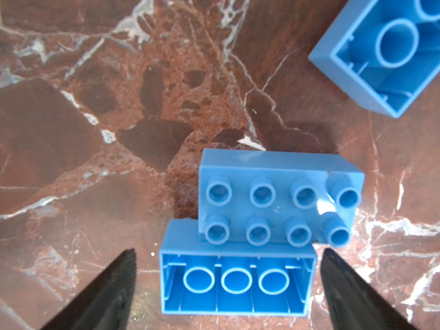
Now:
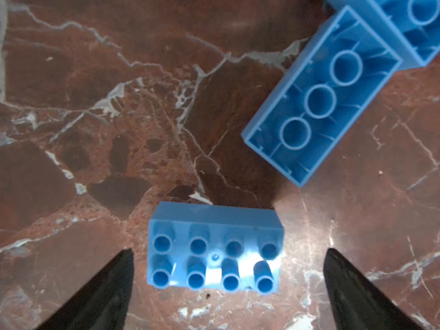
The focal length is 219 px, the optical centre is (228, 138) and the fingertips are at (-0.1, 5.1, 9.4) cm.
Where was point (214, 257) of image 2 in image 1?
[277, 207]
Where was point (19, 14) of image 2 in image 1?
out of view
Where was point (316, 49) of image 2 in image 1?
out of view
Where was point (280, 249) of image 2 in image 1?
[359, 196]
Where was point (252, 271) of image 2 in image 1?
[321, 223]
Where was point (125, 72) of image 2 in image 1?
out of view
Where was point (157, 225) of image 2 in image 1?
[211, 173]
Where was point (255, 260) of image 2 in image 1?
[323, 210]
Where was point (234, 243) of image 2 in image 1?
[305, 191]
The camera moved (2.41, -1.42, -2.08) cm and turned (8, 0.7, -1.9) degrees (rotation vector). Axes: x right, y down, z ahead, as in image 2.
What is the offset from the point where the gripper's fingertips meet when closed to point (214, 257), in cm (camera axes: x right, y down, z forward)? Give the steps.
In image 1: (277, 207)
Lens distortion: small
With the camera's turn undone = (277, 207) rotated by (-8, -0.7, 1.9) degrees = (274, 244)
Shift in x = 274 - 214 = 60 px
Pixels from centre = 274 - 228 = 46 px
Depth = (focal length * move right - pixels from centre * move ahead) / shift = (219 * 2.41 - 46 * (-2.08)) / 60 = (527.79 - (-95.68)) / 60 = 623.47 / 60 = 10.4 cm
Right of the camera ≈ -0.7 cm
Down from the camera ≈ 5.3 cm
From the fingertips = (right, down, depth) - fingertips = (-0.7, 5.3, 10.4) - (-0.1, 5.1, 9.4) = (-0.6, 0.2, 1.0) cm
Between the fingers? maybe
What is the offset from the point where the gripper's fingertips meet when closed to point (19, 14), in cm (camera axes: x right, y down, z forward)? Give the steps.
In image 1: out of view, so can't triangulate
Estimated depth ≈ 10.3 cm
Right of the camera ≈ -9.8 cm
Down from the camera ≈ -5.4 cm
From the fingertips = (right, down, depth) - fingertips = (-9.8, -5.4, 10.3) - (-0.1, 5.1, 9.4) = (-9.7, -10.5, 0.9) cm
Between the fingers? no
